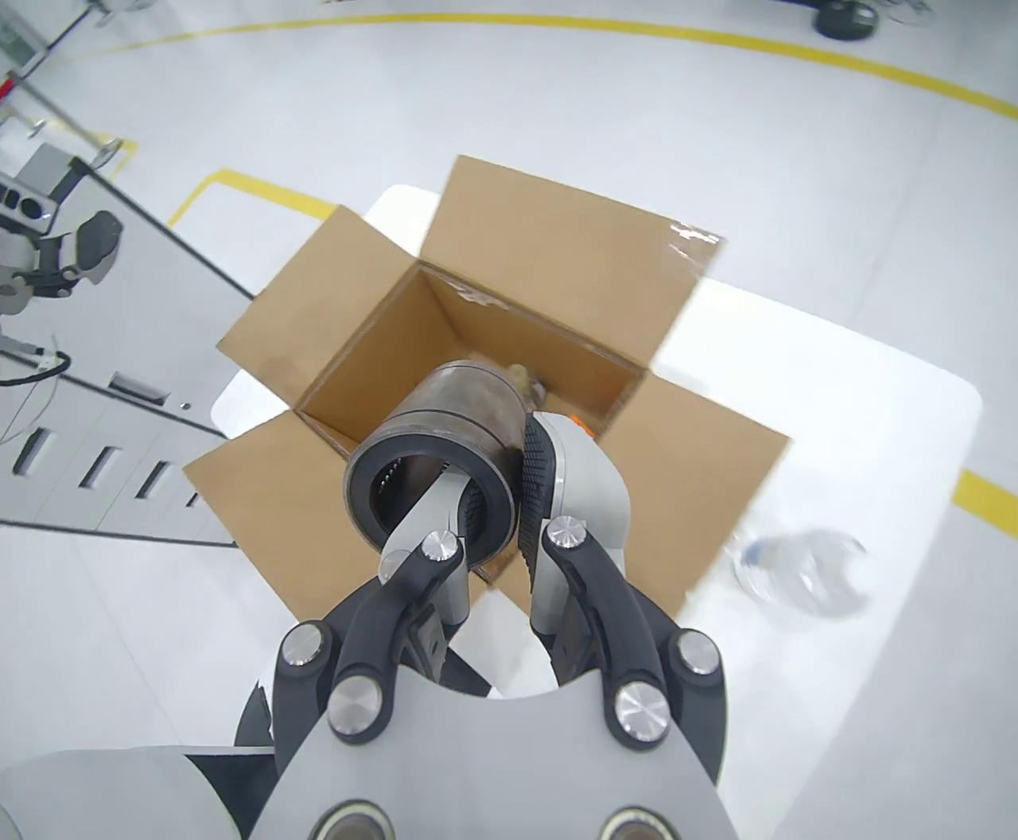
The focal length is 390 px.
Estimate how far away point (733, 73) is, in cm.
142.5
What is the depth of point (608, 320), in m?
0.35
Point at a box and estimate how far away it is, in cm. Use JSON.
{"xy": [560, 281], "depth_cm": 37.0}
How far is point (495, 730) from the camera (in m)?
0.06
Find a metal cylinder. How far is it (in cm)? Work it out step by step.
Position in the image: (464, 418)
Edge pixels: (359, 445), (520, 472)
Size in the image = √((520 - 359)² + (472 - 445)²) = 163 px
Real size ≈ 4.7 cm
Distance from the camera = focal length · real size / size in the image = 390 · 4.7 / 163 = 11.2 cm
